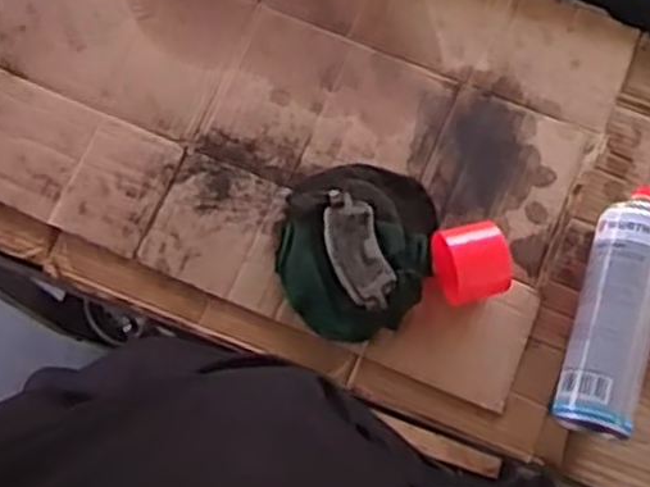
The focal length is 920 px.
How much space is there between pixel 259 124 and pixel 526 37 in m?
0.26

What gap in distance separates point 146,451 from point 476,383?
42.7 cm

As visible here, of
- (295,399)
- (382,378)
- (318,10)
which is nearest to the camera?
(295,399)

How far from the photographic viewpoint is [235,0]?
2.936 ft

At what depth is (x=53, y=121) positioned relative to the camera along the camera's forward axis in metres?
0.85

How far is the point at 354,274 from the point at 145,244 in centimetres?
19.1

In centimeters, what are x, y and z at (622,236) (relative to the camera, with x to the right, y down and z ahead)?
(25.5, -0.6, 79.9)

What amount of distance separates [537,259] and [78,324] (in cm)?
92.1

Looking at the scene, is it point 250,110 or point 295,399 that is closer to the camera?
point 295,399

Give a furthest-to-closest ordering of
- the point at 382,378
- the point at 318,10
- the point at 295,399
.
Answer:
the point at 318,10 → the point at 382,378 → the point at 295,399

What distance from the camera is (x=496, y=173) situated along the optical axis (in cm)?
85.4

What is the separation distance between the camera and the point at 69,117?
85.6 cm

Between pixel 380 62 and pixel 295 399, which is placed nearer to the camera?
pixel 295 399

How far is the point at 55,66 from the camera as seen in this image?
86.3cm

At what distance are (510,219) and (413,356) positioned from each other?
0.16 metres

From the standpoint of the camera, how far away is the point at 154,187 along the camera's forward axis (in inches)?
33.16

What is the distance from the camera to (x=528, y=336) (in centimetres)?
82.0

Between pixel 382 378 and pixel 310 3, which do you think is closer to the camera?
pixel 382 378

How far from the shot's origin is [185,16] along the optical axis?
0.89 m

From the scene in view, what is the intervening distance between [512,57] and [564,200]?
0.472 feet

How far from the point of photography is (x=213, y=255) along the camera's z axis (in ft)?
2.71

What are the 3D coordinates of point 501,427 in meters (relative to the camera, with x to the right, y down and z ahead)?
(0.152, 0.158, 0.794)

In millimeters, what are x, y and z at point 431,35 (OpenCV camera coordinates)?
(101, -198, 883)
